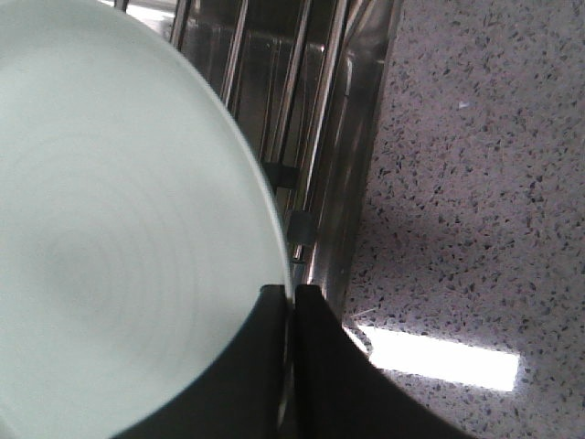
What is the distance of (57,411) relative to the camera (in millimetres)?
164

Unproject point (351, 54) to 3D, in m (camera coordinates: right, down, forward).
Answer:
(0.027, -0.070, 0.210)

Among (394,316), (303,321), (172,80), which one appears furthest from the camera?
(394,316)

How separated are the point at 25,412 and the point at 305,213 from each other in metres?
0.13

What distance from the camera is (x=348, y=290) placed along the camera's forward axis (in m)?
0.19

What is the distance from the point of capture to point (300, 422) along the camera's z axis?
0.09 m

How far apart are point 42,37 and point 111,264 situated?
77mm

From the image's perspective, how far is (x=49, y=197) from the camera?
15.9 cm

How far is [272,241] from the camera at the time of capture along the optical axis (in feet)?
0.45

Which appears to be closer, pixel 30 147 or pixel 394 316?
pixel 30 147

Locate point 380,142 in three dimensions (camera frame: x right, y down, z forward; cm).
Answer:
(3.7, -2.7, 19.2)

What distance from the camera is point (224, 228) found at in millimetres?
142

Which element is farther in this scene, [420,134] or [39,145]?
[420,134]

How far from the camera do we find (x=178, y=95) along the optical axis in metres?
0.14

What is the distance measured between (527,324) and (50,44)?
0.686 feet

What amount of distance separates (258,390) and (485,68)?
176 millimetres

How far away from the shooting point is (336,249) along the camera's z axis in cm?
19.8

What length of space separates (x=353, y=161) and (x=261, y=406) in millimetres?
150

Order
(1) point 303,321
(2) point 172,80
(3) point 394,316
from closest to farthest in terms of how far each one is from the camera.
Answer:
(1) point 303,321, (2) point 172,80, (3) point 394,316

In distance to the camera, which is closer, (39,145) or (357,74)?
(39,145)

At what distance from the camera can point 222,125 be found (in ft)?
0.45

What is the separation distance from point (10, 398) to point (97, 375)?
40mm

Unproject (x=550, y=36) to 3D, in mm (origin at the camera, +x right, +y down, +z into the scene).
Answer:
(111, -73, 195)
